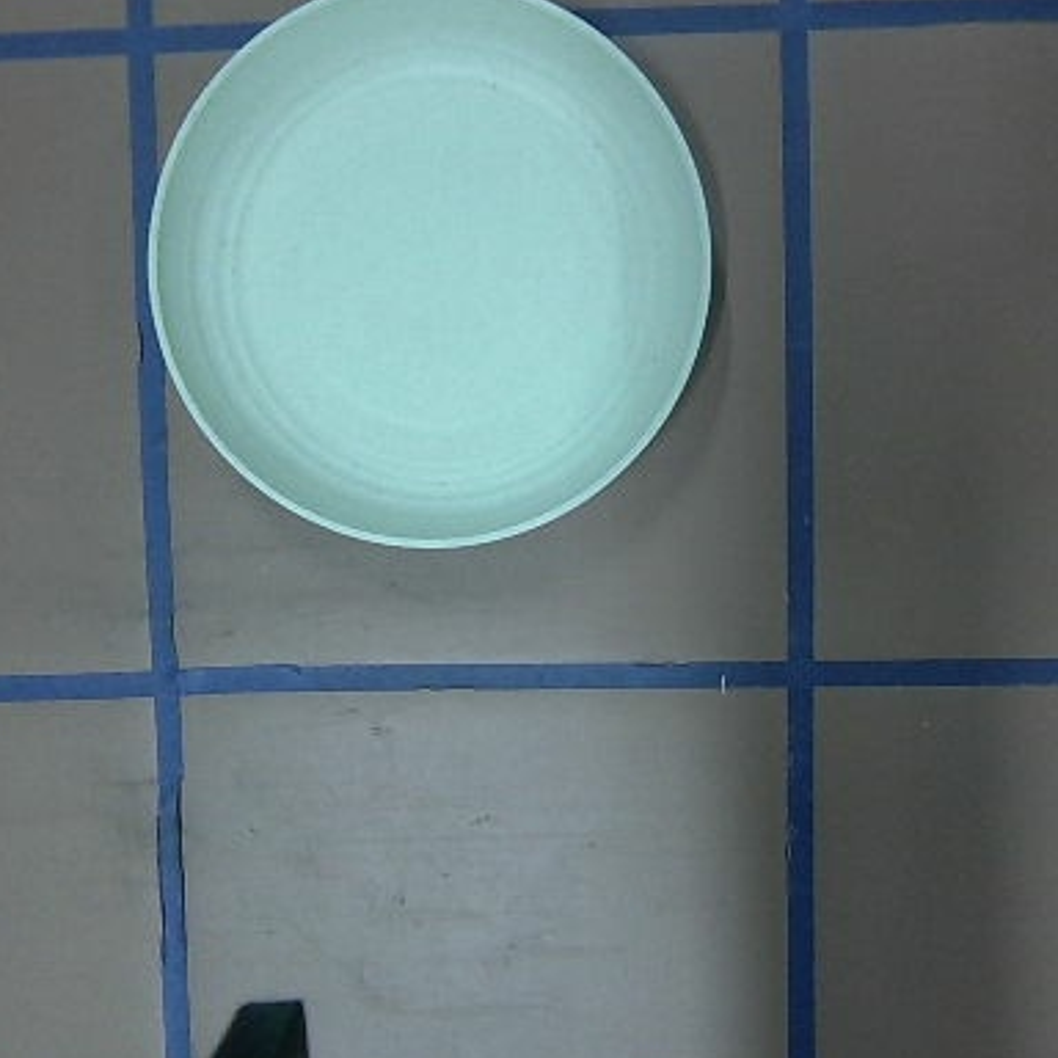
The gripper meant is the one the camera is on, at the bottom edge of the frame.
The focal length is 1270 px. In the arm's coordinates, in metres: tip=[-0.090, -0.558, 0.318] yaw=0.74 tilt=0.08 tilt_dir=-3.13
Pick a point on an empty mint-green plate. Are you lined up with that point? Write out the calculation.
Empty mint-green plate: pixel (428, 254)
Going straight down, the gripper lands at: (674, 675)
Offset right in the picture ≈ -0.090 m
Offset up in the picture ≈ 0.157 m
Picture right, in the arm's axes = (cos(yaw), sin(yaw)) = (cos(0.74), sin(0.74)) = (0.738, 0.674)
Picture up, in the arm's axes = (-sin(yaw), cos(yaw)) = (-0.674, 0.738)
Move = offset right × picture right + offset up × picture up = -0.090 × (0.738, 0.674) + 0.157 × (-0.674, 0.738) = (-0.172, 0.055) m
Target = tip + move = (-0.090, -0.558) + (-0.172, 0.055) = (-0.262, -0.503) m
Length of the move = √((-0.172)² + 0.055²) = 0.181 m
Lined up (within 0.02 m)? 0.181 ≥ 0.02, so no
